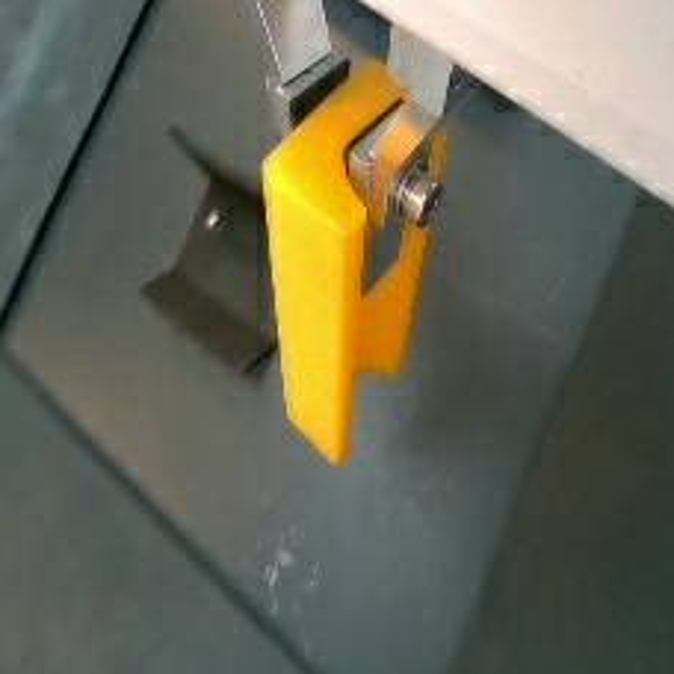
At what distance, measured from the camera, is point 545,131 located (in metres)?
0.364

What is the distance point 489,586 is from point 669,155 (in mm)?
292

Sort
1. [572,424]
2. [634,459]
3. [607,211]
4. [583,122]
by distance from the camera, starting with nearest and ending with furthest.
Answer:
[583,122] → [634,459] → [572,424] → [607,211]

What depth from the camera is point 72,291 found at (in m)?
0.458

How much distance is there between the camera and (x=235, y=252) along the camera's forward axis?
41.0cm

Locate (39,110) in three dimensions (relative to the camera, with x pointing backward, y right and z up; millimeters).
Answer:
(-458, -307, 175)

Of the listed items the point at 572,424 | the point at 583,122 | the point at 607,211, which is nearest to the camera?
the point at 583,122

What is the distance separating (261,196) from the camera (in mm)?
357

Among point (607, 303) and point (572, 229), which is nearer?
point (607, 303)

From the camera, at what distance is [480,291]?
0.358 metres

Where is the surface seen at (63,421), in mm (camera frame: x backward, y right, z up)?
(-437, -266, -62)

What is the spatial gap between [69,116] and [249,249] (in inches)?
9.57

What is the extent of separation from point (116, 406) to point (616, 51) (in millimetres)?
442

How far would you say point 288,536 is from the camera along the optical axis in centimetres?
36.5

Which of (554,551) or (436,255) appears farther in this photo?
(436,255)

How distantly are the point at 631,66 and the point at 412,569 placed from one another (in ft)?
1.032

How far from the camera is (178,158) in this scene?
0.451m

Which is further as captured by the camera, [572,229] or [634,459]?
[572,229]

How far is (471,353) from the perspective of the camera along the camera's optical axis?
0.352 metres

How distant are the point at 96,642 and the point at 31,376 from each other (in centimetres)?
23.7

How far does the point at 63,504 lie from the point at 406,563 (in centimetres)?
28.4

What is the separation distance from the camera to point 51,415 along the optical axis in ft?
1.413

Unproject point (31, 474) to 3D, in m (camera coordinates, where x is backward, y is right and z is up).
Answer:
(-0.390, -0.266, -0.090)
